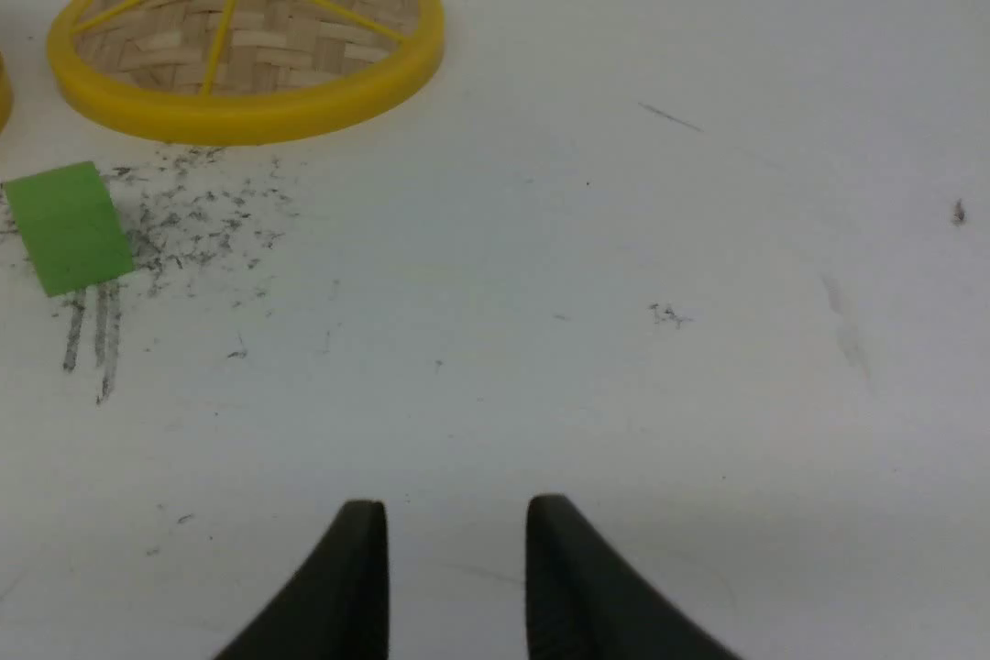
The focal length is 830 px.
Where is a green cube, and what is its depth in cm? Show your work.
Position in the image: (59, 200)
Edges: (48, 172), (91, 284)
Apparent size = √((91 − 48)² + (284 − 172)²) = 120 px
True size ≈ 4.7 cm
Distance = focal length × true size / apparent size = 830 × 4.7 / 120 = 32.5 cm
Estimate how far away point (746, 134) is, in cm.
42.4
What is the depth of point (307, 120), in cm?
42.1
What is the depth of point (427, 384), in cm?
30.1
